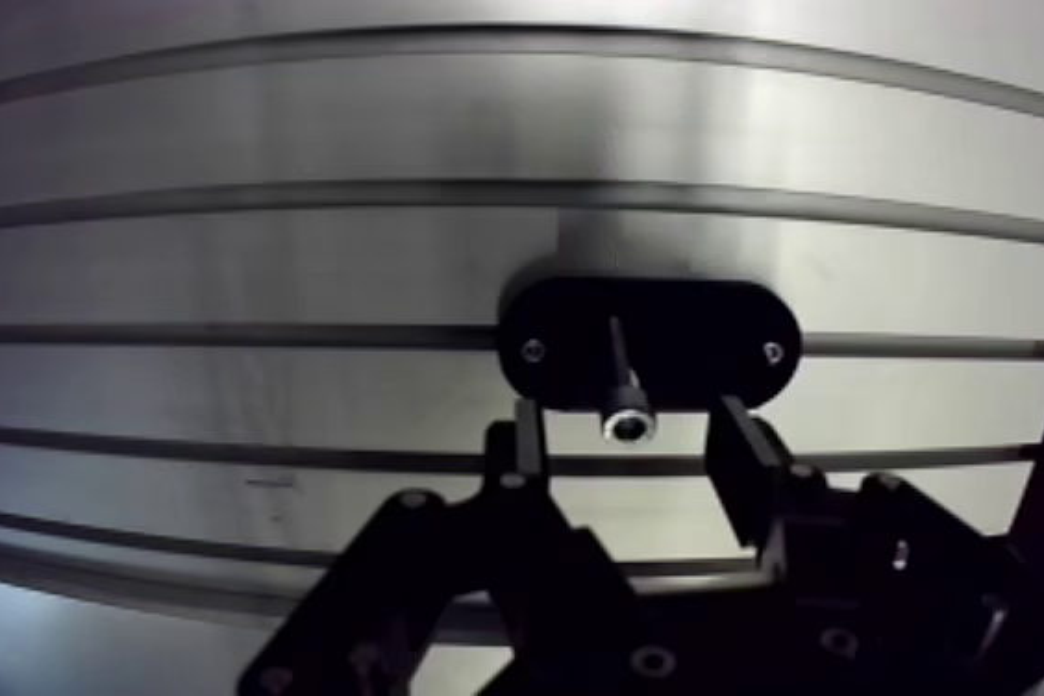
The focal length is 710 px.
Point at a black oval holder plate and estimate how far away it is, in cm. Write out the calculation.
Location: (713, 332)
Endpoints: (497, 343), (800, 343)
Apparent span = 800 − 497 = 303 px
Real span ≈ 10.3 cm
Depth = focal length × real span ÷ apparent span = 710 × 10.3 ÷ 303 = 24.1 cm
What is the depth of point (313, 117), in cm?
21.5
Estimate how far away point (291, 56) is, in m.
0.211
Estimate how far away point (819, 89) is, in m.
0.205
